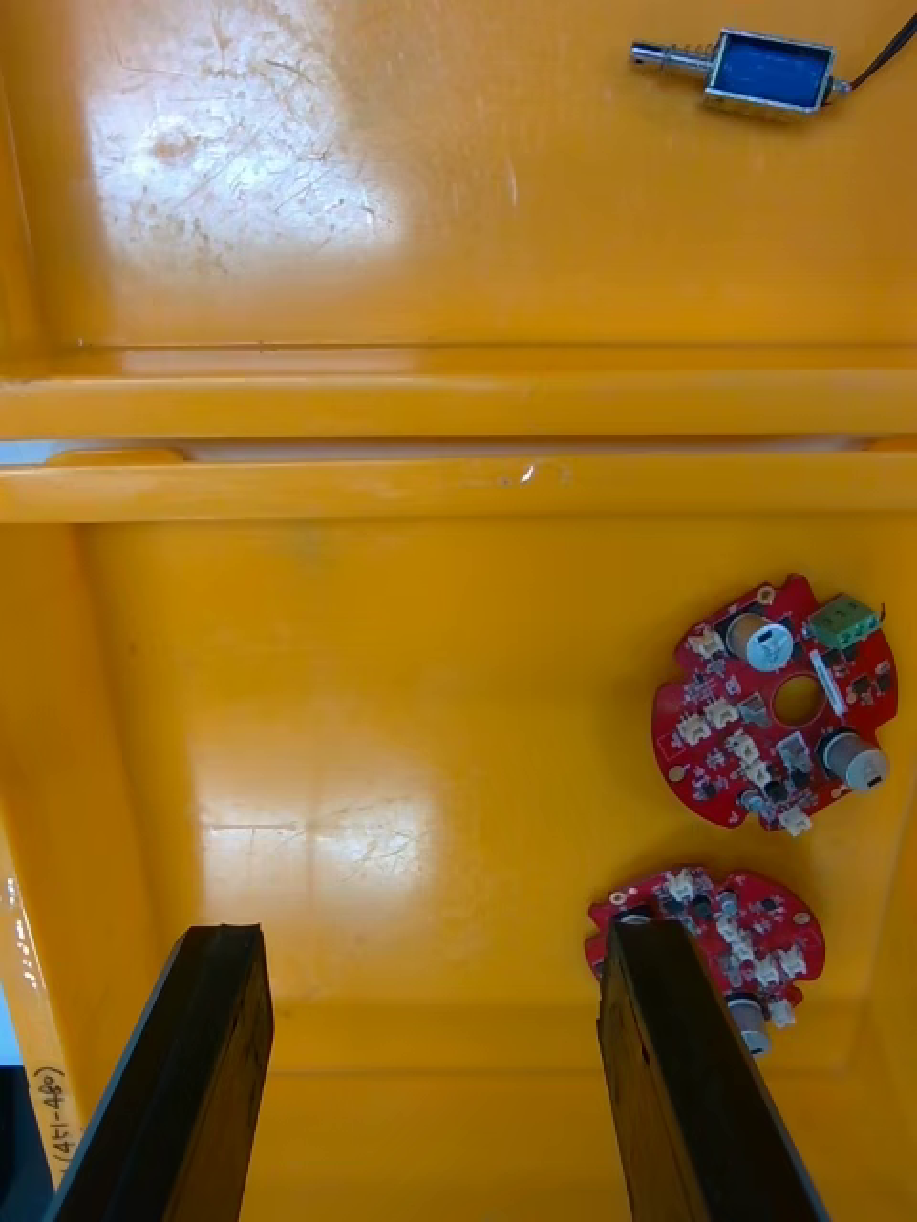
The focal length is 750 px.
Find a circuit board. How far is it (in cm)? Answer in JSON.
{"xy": [721, 739], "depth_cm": 26.2}
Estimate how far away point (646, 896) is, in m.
0.293
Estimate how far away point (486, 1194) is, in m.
0.300
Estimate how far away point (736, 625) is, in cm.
24.7
